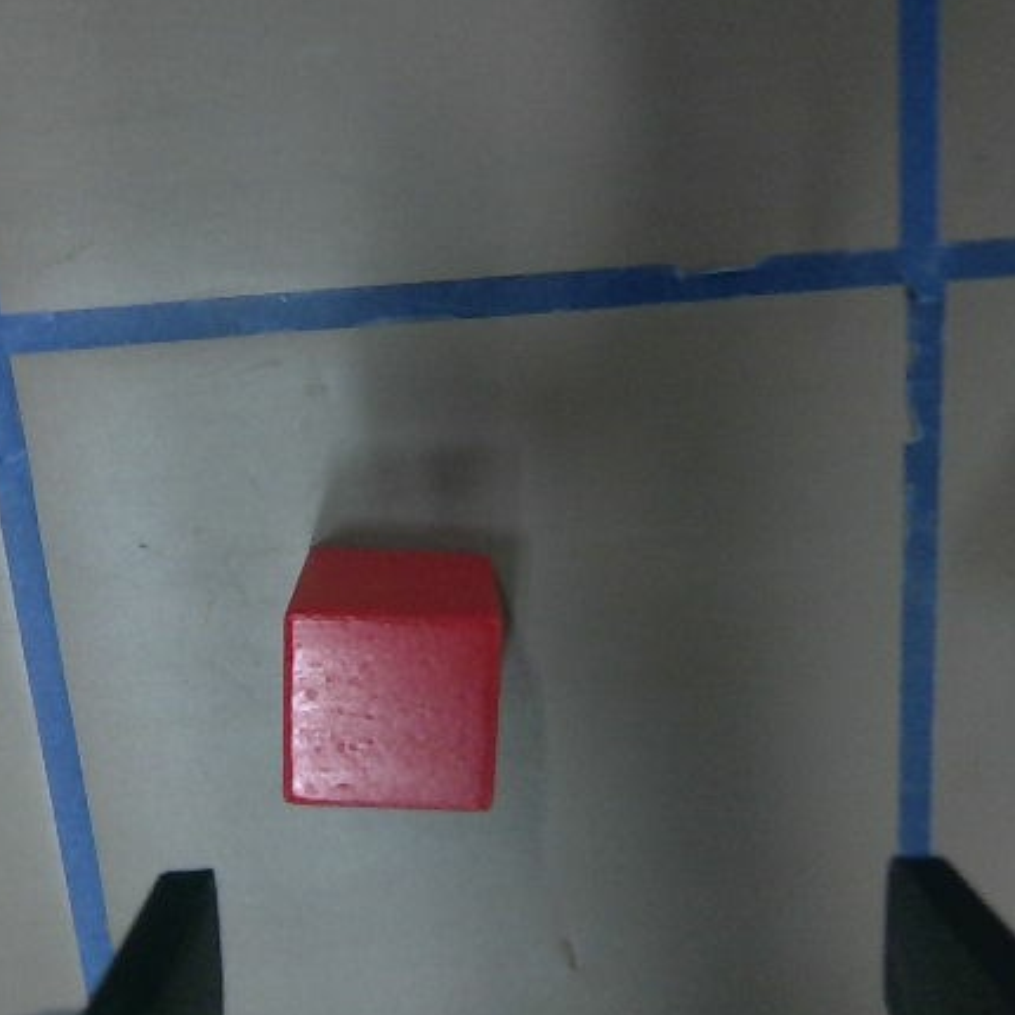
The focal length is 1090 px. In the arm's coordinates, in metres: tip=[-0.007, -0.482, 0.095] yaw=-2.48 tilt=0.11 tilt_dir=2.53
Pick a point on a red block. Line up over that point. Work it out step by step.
Red block: at (395, 709)
Where the gripper would land: (505, 672)
Error right in the picture ≈ -0.025 m
Error up in the picture ≈ -0.007 m
Picture right, in the arm's axes = (cos(yaw), sin(yaw)) = (cos(-2.48), sin(-2.48)) = (-0.789, -0.614)
Picture up, in the arm's axes = (-sin(yaw), cos(yaw)) = (0.614, -0.789)
Move = error right × picture right + error up × picture up = -0.025 × (-0.789, -0.614) + (-0.007) × (0.614, -0.789) = (0.015, 0.021) m
Target = tip + move = (-0.007, -0.482) + (0.015, 0.021) = (0.008, -0.461) m
Distance to move = √(0.015² + 0.021²) = 0.026 m
Lined up before moving (within 0.02 m)? 0.026 ≥ 0.02, so no
